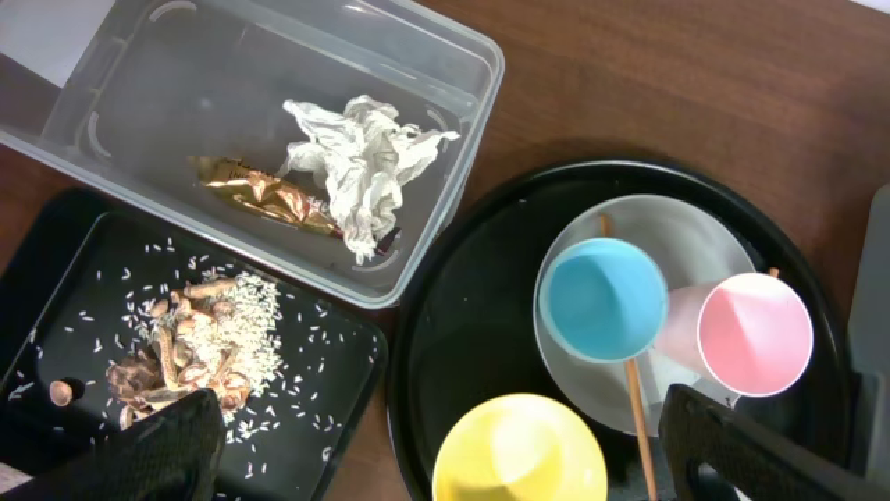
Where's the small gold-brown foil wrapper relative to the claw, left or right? left
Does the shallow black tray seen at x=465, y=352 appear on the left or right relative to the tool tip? right
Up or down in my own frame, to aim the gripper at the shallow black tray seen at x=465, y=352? down
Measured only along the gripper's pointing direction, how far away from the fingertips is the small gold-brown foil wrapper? 9.9 inches
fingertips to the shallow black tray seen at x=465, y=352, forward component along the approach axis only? 8.6 inches
